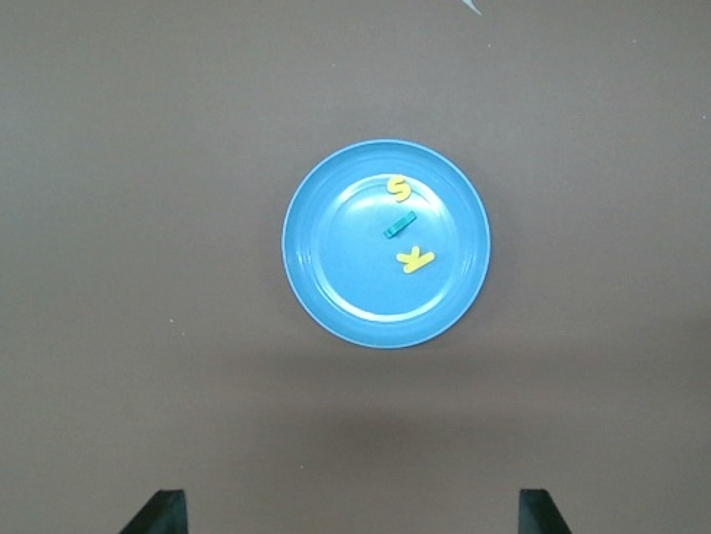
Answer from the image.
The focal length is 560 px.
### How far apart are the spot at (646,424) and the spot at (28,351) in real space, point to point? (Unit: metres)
0.643 metres

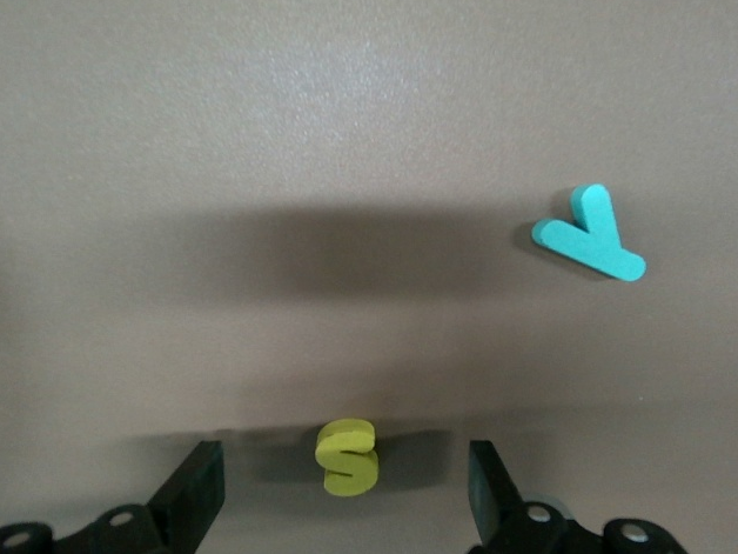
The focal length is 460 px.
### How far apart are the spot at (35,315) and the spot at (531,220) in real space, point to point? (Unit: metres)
0.158 metres

